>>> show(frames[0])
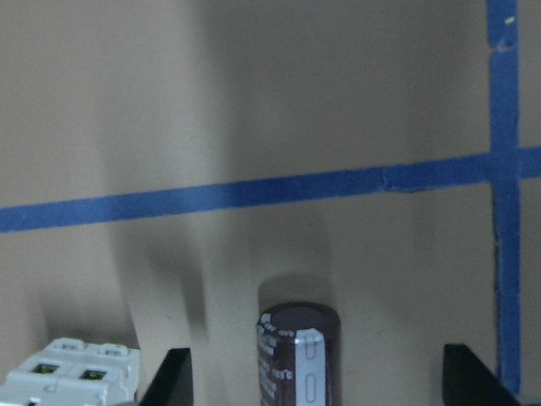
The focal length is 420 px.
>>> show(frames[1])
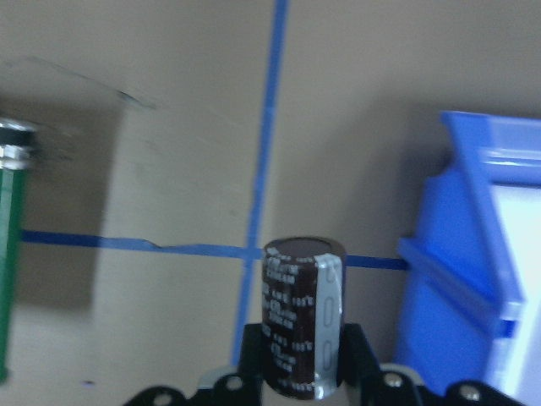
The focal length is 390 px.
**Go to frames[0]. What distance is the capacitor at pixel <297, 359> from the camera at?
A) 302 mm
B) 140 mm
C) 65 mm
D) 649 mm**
B)

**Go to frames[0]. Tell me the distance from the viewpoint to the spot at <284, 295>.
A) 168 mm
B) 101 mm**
A)

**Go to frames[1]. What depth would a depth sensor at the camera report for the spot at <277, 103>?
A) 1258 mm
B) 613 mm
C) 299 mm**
C)

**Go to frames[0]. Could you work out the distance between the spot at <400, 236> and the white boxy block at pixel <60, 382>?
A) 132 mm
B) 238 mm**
A)

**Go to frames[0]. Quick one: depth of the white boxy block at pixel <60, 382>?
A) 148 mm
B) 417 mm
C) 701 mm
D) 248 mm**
A)

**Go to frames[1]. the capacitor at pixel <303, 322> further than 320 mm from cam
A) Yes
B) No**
B)

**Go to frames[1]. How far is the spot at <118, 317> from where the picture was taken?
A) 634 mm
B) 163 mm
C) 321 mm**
C)

